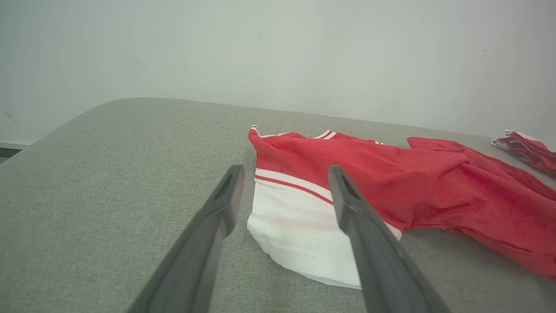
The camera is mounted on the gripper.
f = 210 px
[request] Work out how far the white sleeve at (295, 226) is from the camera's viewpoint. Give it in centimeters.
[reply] 19.7 centimeters
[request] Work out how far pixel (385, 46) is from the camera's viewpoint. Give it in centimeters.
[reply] 56.8 centimeters
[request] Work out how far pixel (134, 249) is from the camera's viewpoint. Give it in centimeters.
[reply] 17.5 centimeters
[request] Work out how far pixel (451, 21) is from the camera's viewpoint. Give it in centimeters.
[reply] 54.2 centimeters
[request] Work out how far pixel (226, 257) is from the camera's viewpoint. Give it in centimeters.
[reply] 18.1 centimeters
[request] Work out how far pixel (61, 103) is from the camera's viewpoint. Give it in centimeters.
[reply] 60.0 centimeters
